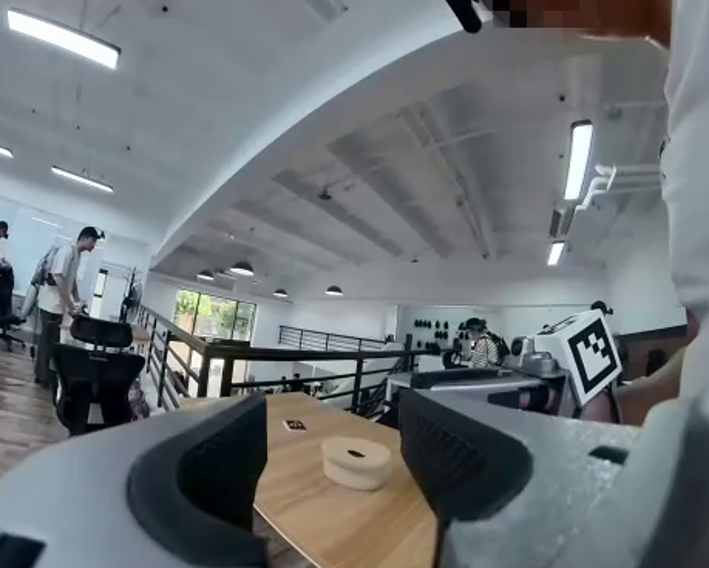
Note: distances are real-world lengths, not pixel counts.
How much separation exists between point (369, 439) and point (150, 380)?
9.923 ft

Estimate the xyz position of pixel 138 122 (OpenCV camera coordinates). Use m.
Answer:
(-3.155, -2.427, 2.202)

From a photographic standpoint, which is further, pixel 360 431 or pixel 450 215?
pixel 450 215

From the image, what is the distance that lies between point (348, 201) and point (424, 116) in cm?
250.9

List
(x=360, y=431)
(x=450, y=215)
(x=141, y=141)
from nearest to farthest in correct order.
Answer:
1. (x=360, y=431)
2. (x=141, y=141)
3. (x=450, y=215)

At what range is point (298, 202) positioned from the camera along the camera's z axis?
464.4 cm

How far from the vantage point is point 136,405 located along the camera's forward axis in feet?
3.648

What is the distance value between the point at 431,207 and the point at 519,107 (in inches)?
100.27

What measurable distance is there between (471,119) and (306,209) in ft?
11.933

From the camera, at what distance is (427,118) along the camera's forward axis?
217.3 cm

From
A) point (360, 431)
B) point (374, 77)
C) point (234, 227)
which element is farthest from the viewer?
point (234, 227)

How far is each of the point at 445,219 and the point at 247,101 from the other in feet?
13.387

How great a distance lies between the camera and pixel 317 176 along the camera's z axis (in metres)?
3.734

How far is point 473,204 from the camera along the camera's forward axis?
11.767 feet

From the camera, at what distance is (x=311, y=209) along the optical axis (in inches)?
191.88

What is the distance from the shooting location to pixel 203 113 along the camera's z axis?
2.285 metres

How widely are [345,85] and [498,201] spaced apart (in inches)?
142.41

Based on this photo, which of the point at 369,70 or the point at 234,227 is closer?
the point at 369,70

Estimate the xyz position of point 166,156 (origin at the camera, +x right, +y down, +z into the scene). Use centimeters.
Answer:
(-323.6, -224.2, 301.9)

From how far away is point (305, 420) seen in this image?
3.346 ft

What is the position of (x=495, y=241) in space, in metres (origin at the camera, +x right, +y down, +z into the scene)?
(3.168, -0.942, 4.861)

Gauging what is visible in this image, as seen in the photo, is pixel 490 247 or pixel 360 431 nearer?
pixel 360 431

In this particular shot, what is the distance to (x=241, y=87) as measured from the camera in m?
1.977
